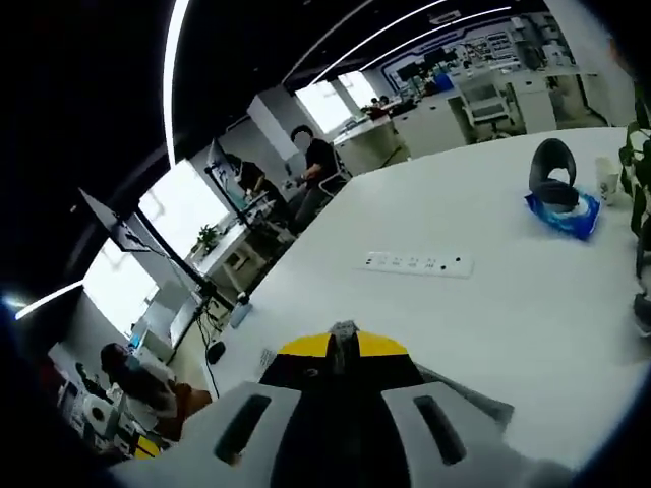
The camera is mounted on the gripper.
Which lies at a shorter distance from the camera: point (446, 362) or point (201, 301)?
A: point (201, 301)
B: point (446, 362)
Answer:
B: point (446, 362)
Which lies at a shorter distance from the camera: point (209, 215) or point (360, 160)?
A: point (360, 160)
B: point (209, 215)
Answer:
A: point (360, 160)
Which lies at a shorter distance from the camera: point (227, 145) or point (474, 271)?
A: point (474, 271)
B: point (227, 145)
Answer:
A: point (474, 271)
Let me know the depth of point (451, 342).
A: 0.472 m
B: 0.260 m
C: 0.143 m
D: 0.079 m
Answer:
B: 0.260 m
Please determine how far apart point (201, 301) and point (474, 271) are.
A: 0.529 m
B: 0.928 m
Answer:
B: 0.928 m
